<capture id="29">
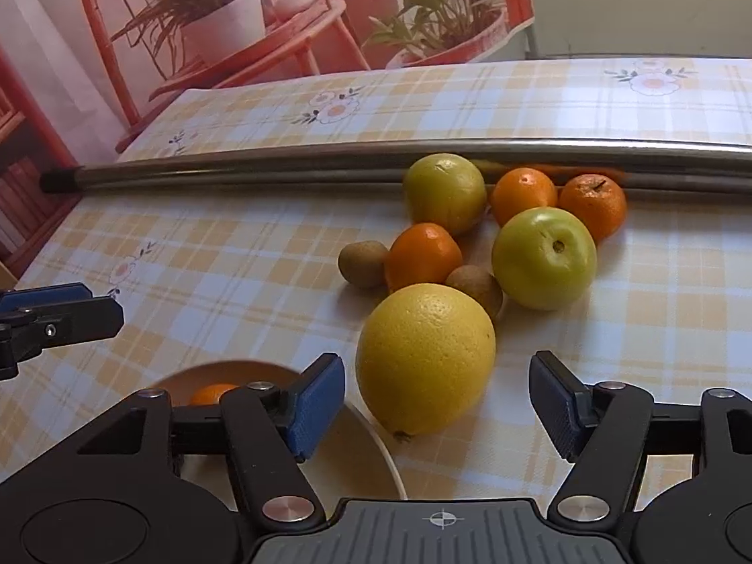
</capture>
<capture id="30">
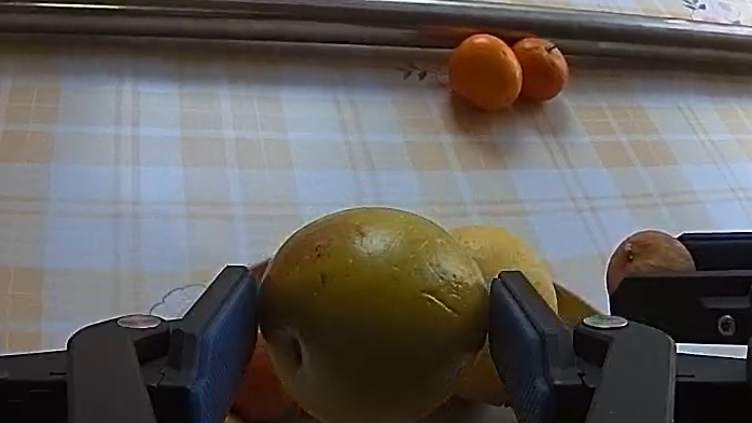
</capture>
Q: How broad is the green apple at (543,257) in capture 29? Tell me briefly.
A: Looks like 46 mm.
